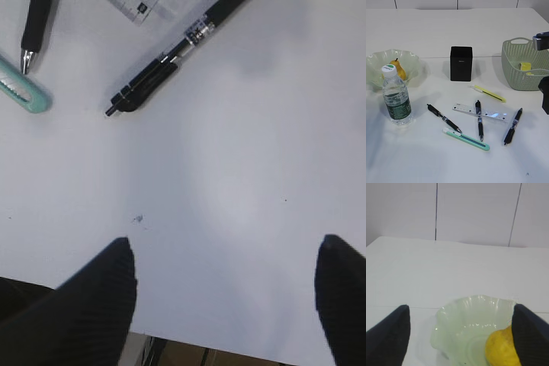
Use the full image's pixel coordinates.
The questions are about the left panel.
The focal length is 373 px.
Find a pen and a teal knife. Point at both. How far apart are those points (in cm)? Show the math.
Pen: pixel (175, 53), depth ≈ 24.7 cm
Teal knife: pixel (12, 75), depth ≈ 24.8 cm
Gap across the image ≈ 10.8 cm
Depth gap = 24.8 − 24.7 = 0.1 cm
Total distance = √(gap across the image² + depth gap²) = √(10.8² + 0.1²) = 10.8 cm
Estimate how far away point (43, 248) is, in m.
0.29
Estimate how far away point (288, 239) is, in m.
0.29
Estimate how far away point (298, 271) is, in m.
0.30
